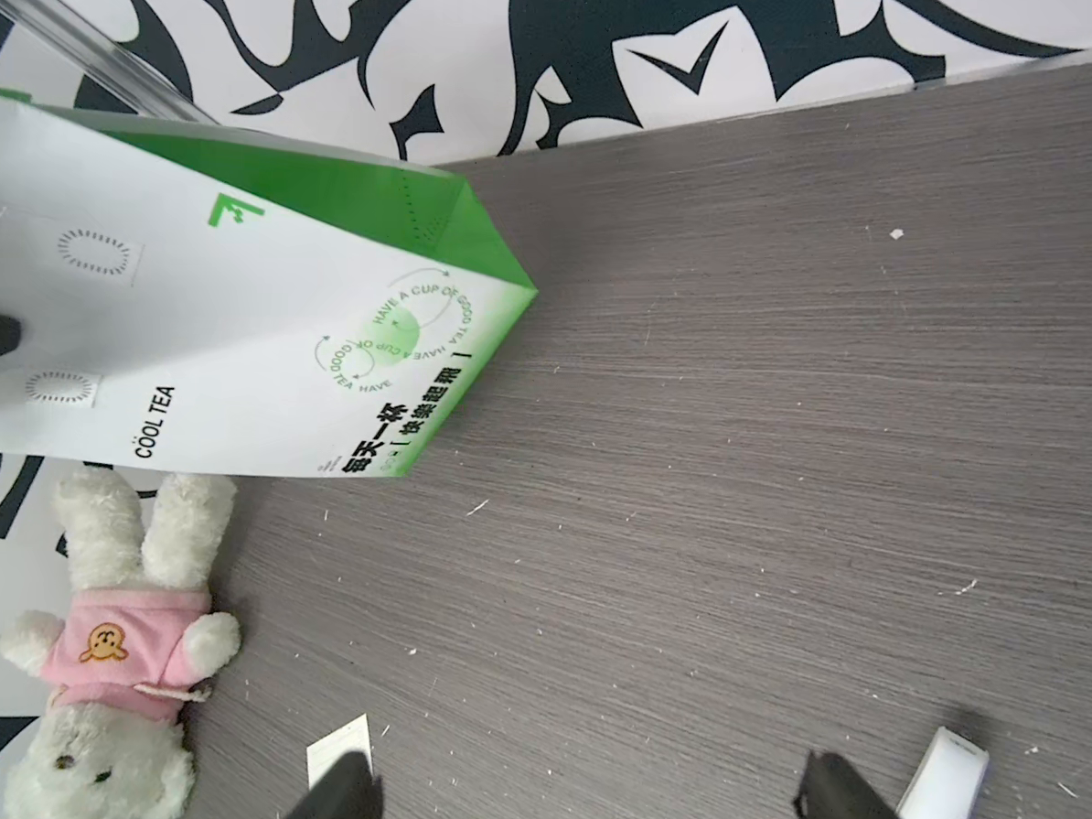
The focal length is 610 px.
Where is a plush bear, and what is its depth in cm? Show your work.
Position in the image: (100, 779)
Edges: (4, 656), (233, 656)
Span in pixels = 233 - 4 = 229 px
Physical span ~ 20.0 cm
Distance from the camera = focal length * physical span / span in pixels = 610 * 20.0 / 229 = 53.3 cm
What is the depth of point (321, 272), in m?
0.33
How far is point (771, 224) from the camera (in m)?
0.45
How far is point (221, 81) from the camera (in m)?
0.68
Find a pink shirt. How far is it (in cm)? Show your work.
Position in the image: (118, 649)
Edges: (56, 640), (187, 657)
Span in pixels = sqrt((187 - 56)**2 + (657 - 640)**2) = 132 px
Physical span ~ 11.7 cm
Distance from the camera = focal length * physical span / span in pixels = 610 * 11.7 / 132 = 54.1 cm
